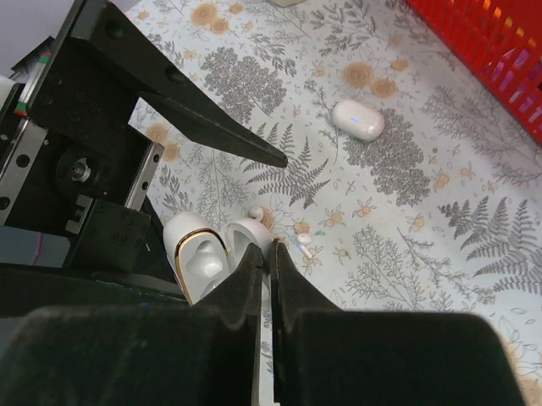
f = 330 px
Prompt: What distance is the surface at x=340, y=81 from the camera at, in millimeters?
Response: 449 mm.

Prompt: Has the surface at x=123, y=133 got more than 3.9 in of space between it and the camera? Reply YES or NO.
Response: YES.

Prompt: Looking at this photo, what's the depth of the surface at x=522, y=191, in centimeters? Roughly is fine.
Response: 36 cm.

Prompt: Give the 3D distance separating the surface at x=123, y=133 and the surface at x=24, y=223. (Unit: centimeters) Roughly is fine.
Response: 7 cm.

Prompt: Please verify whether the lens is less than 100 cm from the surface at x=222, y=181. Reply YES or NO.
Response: YES.

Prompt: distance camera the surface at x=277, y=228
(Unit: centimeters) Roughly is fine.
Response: 42 cm.

